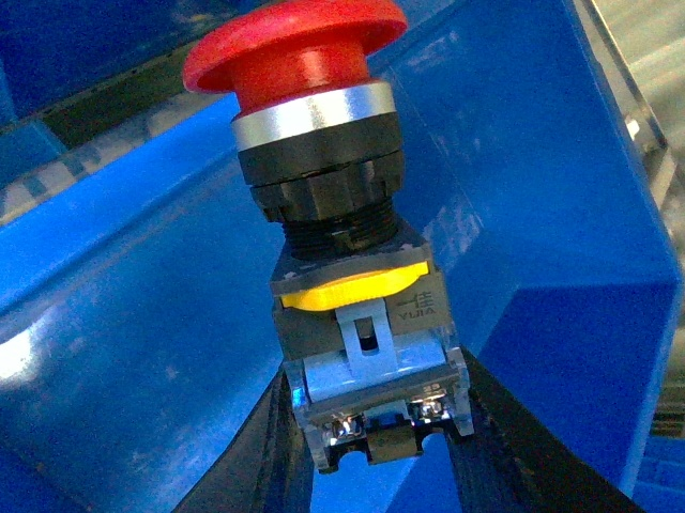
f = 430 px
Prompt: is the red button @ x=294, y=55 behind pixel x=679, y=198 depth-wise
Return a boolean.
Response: False

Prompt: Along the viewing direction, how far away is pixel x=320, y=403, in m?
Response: 0.076 metres

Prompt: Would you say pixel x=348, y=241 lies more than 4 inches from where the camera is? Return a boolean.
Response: False

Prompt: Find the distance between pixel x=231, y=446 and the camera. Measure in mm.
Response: 67 millimetres

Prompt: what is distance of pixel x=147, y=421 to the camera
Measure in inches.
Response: 11.0 inches

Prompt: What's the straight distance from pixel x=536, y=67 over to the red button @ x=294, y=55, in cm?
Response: 35.8 centimetres

